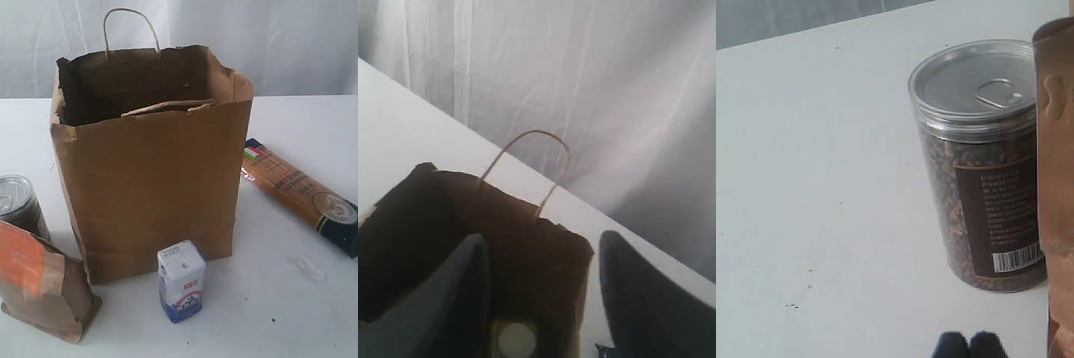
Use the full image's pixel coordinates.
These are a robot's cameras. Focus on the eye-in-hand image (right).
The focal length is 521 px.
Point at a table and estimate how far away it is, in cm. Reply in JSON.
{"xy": [782, 265], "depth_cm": 35.4}
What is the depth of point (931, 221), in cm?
36.9
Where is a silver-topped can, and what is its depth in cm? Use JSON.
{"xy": [979, 159], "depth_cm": 23.8}
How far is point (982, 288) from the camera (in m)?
0.314
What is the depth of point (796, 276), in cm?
34.4
